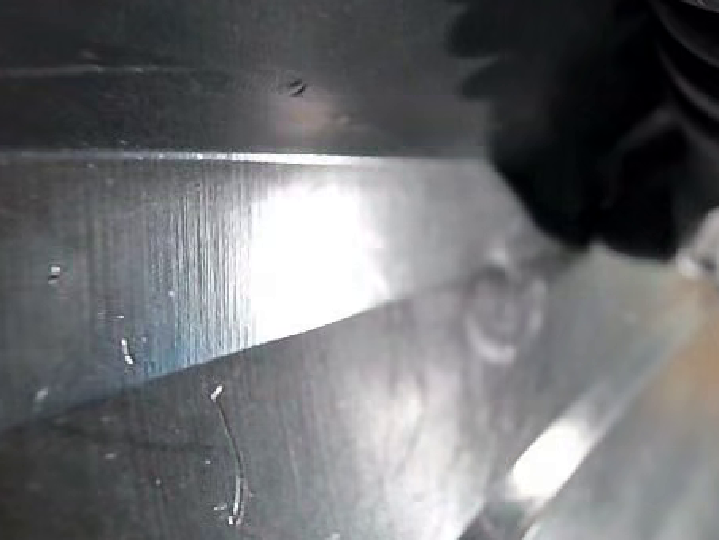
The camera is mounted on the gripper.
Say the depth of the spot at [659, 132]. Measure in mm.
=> I'd estimate 84 millimeters.
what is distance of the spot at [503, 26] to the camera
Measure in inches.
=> I'd say 2.6 inches.
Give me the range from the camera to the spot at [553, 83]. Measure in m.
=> 0.082 meters, roughly.
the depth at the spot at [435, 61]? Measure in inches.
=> The spot at [435, 61] sits about 2.9 inches away.
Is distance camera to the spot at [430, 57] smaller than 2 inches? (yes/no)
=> no
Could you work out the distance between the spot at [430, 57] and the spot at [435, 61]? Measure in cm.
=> The distance is about 0.1 centimeters.
